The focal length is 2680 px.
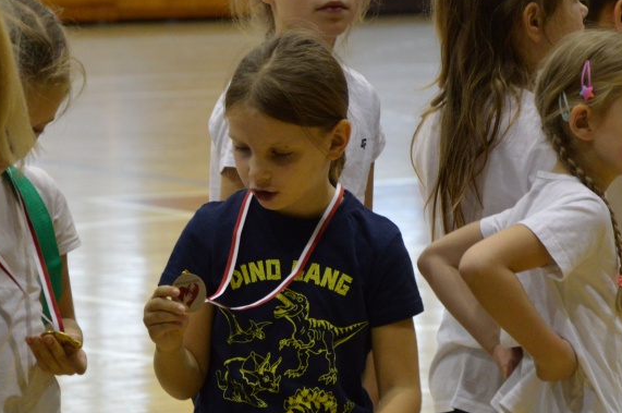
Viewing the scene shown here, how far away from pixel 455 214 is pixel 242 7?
158 cm

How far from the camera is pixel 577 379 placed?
4.04 metres

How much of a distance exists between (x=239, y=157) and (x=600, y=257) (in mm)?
576

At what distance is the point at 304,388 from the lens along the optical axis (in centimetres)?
397

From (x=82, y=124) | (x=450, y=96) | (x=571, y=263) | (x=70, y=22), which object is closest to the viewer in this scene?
(x=571, y=263)

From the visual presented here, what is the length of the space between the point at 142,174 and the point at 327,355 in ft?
39.3

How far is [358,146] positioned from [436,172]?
1.45ft

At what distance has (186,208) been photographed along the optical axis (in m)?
13.8

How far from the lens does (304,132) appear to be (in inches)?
159

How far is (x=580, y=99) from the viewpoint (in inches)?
164

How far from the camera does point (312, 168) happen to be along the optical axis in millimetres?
4061

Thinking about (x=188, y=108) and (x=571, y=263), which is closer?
(x=571, y=263)

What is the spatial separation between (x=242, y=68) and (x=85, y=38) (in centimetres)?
2790

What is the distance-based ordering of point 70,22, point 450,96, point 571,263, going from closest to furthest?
point 571,263 → point 450,96 → point 70,22

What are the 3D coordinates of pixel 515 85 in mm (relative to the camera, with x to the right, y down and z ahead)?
(353, -209, 4635)

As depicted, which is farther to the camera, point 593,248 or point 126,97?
point 126,97

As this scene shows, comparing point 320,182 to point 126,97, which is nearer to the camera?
point 320,182

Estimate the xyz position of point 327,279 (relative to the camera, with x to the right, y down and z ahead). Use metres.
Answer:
(0.02, 0.11, 4.03)

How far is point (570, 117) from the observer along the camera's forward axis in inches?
164

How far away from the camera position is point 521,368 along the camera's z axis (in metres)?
4.14

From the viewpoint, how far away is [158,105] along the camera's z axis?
2134 centimetres

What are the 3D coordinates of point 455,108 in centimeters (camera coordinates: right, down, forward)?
(25, -17, 460)

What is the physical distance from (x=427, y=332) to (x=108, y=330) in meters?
1.20
